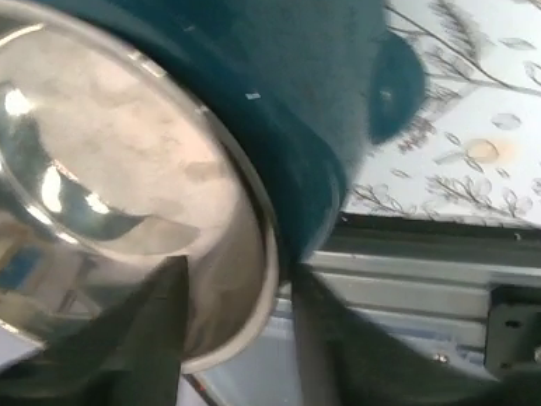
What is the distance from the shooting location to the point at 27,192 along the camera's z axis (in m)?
0.171

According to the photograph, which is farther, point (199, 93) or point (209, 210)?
point (209, 210)

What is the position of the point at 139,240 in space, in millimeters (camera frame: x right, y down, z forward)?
(-42, 12, 173)

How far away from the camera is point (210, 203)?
6.14 inches

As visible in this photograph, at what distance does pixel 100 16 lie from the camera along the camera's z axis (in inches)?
3.73

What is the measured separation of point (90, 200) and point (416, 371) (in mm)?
125

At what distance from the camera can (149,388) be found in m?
0.092

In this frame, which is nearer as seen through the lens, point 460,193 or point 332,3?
point 332,3

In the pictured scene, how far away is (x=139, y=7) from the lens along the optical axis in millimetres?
93

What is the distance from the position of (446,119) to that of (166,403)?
114mm

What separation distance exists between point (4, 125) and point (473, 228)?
0.166 m

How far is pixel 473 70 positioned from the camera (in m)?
0.153

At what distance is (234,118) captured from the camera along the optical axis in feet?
0.346

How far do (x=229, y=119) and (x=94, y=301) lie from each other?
0.315 feet

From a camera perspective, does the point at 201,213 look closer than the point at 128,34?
No

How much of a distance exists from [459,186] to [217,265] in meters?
0.087

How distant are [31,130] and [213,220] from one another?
60 mm

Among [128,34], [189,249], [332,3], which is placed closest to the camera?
[128,34]

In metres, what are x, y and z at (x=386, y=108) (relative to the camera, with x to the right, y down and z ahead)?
(0.032, -0.026, 0.154)

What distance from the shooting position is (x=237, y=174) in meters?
0.114

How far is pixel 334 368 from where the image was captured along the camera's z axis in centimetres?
8.7

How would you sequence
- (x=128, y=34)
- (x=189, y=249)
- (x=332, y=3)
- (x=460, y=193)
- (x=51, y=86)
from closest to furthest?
(x=128, y=34)
(x=332, y=3)
(x=51, y=86)
(x=189, y=249)
(x=460, y=193)

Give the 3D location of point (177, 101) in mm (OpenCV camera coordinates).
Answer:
(-17, -19, 101)
